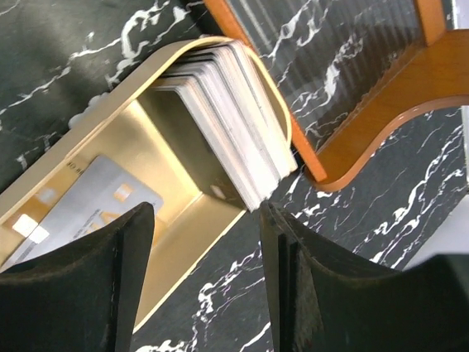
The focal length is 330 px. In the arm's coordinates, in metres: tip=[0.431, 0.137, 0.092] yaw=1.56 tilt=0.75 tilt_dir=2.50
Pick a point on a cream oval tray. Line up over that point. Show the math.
Cream oval tray: at (134, 127)
Going straight down, the gripper lands at: (153, 166)
Error right in the image: about -0.010 m
Error up in the image: about 0.026 m
Image right, in the arm's axes = (cos(yaw), sin(yaw)) = (cos(1.56), sin(1.56)) = (0.011, 1.000)
Image up, in the arm's axes = (-sin(yaw), cos(yaw)) = (-1.000, 0.011)
Move = error right * image right + error up * image up = -0.010 * (0.011, 1.000) + 0.026 * (-1.000, 0.011) = (-0.026, -0.010) m
Goal = tip + move = (0.431, 0.137) + (-0.026, -0.010) = (0.405, 0.127) m
Length of the move = sqrt((-0.026)^2 + (-0.010)^2) = 0.028 m
Lined up before the move (within 0.02 m)? 0.028 >= 0.02, so no
